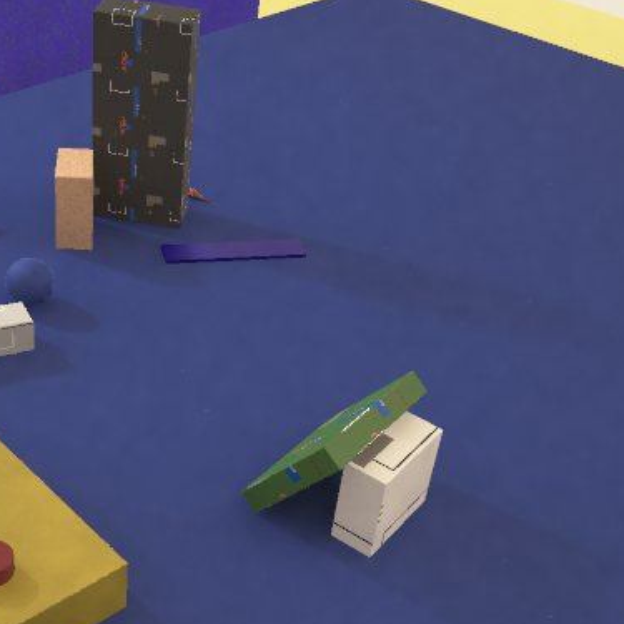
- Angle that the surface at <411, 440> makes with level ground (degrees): 0
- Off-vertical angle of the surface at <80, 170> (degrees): 88
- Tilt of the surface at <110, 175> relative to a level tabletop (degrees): 90
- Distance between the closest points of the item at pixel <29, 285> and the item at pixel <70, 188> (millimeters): 70
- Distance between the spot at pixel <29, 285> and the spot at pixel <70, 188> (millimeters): 116
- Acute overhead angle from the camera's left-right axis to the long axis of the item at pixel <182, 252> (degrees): 17
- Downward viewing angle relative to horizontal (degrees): 33
